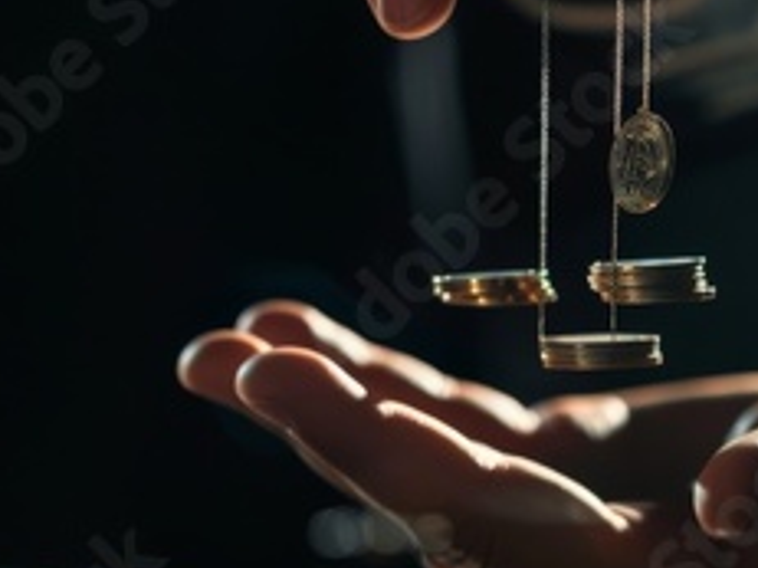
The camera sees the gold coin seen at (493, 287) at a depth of 49.7cm.
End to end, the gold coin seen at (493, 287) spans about 2.3cm.
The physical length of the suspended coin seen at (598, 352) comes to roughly 2.3cm.
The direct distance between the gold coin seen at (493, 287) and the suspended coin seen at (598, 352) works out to 3.0cm.
